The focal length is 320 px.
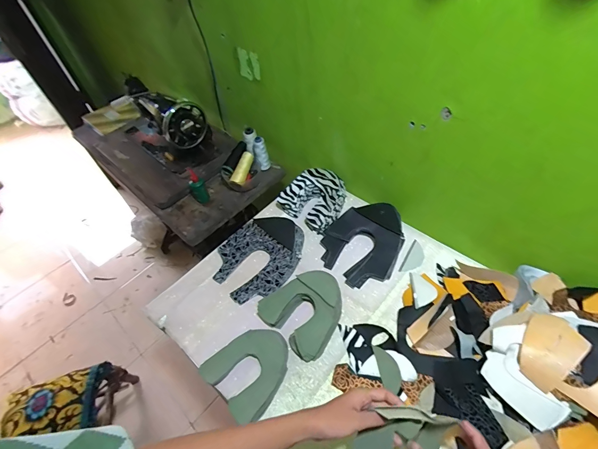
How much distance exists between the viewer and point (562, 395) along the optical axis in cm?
51.7

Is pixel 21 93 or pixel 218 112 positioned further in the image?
pixel 21 93

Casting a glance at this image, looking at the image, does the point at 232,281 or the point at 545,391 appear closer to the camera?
the point at 545,391

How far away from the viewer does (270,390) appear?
0.62 metres

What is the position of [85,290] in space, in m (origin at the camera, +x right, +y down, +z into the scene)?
(-1.090, 0.339, 1.623)

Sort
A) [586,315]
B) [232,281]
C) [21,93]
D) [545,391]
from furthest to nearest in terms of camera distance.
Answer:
[21,93] > [232,281] > [586,315] > [545,391]

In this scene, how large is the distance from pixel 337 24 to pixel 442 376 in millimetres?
729

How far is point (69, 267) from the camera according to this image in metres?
1.69

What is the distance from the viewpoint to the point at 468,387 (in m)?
0.57

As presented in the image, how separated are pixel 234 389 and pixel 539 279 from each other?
2.113ft

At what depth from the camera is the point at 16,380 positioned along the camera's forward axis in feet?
4.37

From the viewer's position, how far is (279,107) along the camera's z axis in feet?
2.97

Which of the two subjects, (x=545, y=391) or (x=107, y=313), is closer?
(x=545, y=391)

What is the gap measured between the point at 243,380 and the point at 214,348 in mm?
104

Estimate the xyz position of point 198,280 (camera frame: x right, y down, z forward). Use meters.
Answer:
(-0.251, 0.139, 0.791)

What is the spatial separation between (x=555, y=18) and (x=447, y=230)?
1.583ft

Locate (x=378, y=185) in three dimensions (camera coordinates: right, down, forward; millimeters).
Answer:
(215, -106, 857)

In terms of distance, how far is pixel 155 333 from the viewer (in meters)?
1.46

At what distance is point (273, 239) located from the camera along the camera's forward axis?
80.8 cm

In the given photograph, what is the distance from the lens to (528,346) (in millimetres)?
553

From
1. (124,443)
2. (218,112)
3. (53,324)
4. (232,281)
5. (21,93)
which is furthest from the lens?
(21,93)

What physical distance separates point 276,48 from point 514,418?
927 mm

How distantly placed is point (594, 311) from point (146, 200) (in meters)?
1.19
